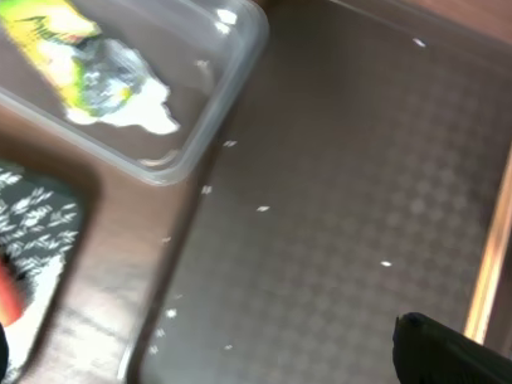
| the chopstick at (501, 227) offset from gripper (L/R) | right by 26cm |
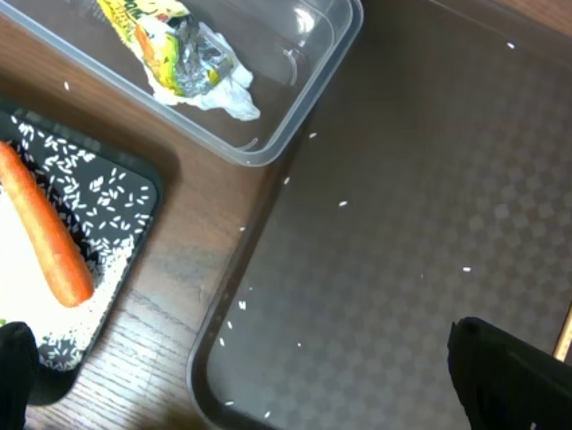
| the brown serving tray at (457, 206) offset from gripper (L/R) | right by 18cm |
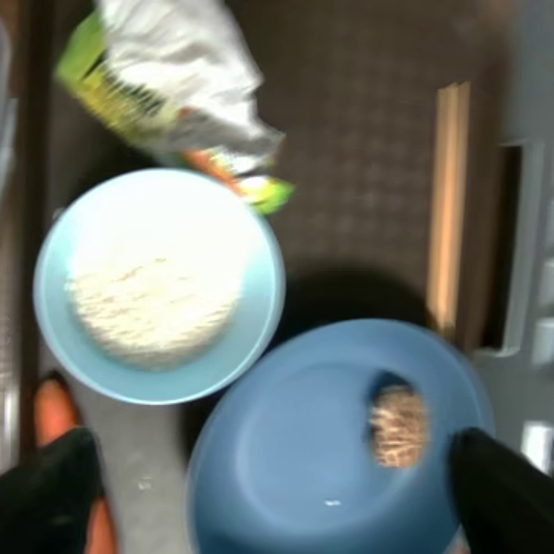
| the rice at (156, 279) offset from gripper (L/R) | left by 7cm |
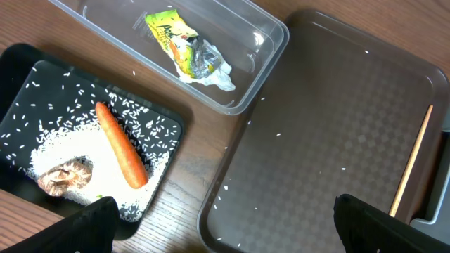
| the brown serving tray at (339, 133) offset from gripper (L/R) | right by 18cm |
